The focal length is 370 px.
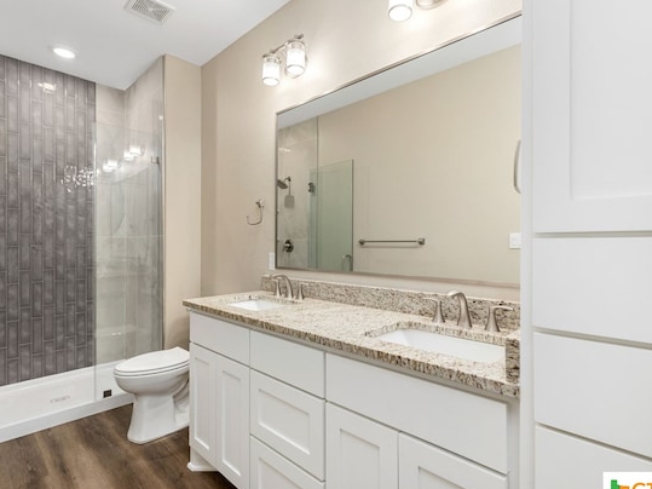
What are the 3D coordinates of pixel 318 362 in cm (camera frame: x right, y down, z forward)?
(-2, 40, 122)

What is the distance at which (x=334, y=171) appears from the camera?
6.39 feet

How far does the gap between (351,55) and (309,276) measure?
46.0 inches

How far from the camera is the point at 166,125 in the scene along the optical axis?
2696mm

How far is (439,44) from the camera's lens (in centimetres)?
151

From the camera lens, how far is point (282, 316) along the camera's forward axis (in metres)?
1.49

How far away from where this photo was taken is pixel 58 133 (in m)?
2.94

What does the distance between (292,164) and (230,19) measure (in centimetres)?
101

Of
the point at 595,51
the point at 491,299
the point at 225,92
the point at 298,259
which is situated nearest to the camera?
the point at 595,51

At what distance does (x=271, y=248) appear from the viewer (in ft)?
7.47

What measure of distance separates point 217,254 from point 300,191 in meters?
0.95

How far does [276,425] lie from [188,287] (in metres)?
1.72

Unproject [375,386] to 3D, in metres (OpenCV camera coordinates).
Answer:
(0.14, 0.42, 1.07)

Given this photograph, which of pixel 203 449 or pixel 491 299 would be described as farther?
pixel 203 449

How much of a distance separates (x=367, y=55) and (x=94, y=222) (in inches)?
88.7

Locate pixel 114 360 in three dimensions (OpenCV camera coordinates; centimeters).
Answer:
(-163, 89, 280)

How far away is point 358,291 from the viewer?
5.86 feet

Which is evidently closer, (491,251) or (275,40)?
(491,251)

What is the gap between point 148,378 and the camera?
2058mm

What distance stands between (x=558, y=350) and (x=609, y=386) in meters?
0.10

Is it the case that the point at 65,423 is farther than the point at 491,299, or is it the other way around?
the point at 65,423

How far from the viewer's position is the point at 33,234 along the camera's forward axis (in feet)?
9.23

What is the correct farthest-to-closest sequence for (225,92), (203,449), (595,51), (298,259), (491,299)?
(225,92)
(298,259)
(203,449)
(491,299)
(595,51)
